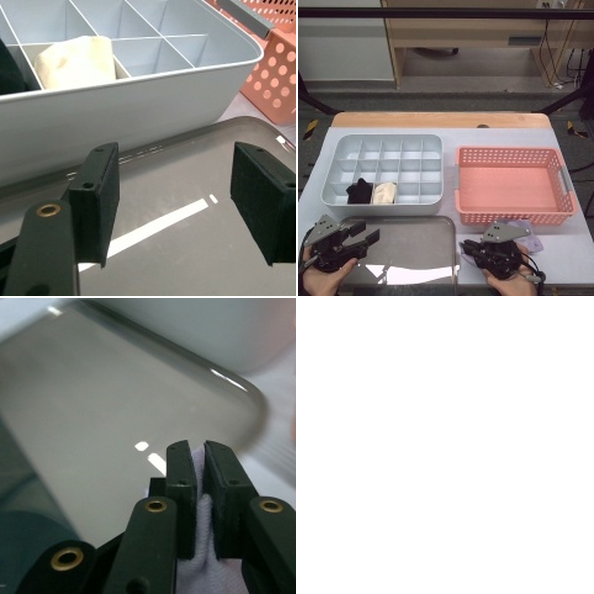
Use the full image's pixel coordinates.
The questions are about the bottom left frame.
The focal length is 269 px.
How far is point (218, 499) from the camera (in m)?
0.081
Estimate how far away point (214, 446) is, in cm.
11.1
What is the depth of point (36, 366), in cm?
28.4
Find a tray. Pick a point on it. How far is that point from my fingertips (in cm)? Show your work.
Where the fingertips would meet: at (194, 461), depth ≈ 11.2 cm
Tray: at (97, 395), depth ≈ 24.2 cm
Forward = object depth - fingertip depth = 24.2 - 11.2 = 13.0 cm
Right of the fingertips ≈ -7.6 cm
Down from the fingertips ≈ -5.2 cm
Distance = √(forward² + right² + down²) = √(13.0² + (-7.6)² + (-5.2)²) = 15.9 cm
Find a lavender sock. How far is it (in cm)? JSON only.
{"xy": [200, 544], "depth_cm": 8.4}
